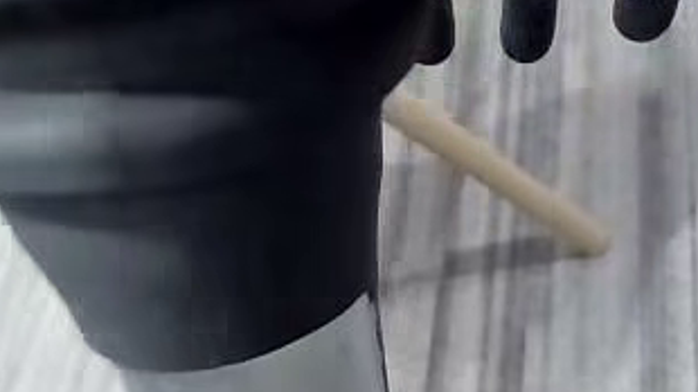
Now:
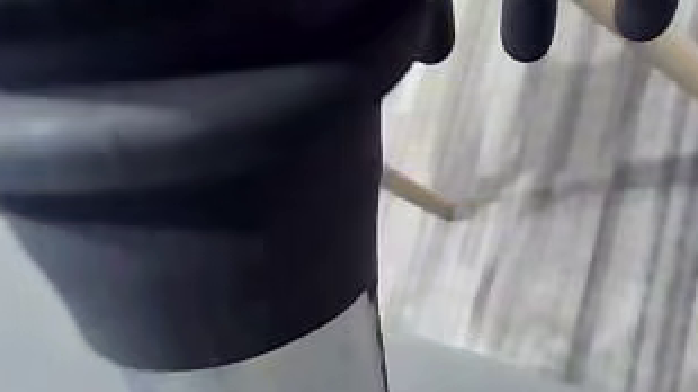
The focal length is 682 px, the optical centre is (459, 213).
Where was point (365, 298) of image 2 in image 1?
on the gripper
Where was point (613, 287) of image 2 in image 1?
[451, 371]
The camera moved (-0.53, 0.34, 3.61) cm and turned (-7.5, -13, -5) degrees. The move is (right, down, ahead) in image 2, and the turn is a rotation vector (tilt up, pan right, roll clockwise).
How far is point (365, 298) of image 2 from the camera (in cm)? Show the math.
In image 1: it moves with the camera, so can't triangulate
Estimated depth ≈ 5.7 cm
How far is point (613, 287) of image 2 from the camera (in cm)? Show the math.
In image 1: (451, 371)
Lens distortion: small
Corrected for the turn = (451, 371) rotated by (7.5, 13, 5) degrees = (597, 287)
Parallax in x = 597 − 613 = -16 px
Pixels from centre = 597 − 459 = 138 px
Depth = (focal length × move right − pixels from centre × move ahead) / parallax = (682 × (-0.53) − 138 × 3.61) / (-16) = (-361.46 − 498.18) / (-16) = -859.64 / (-16) = 53.7 cm
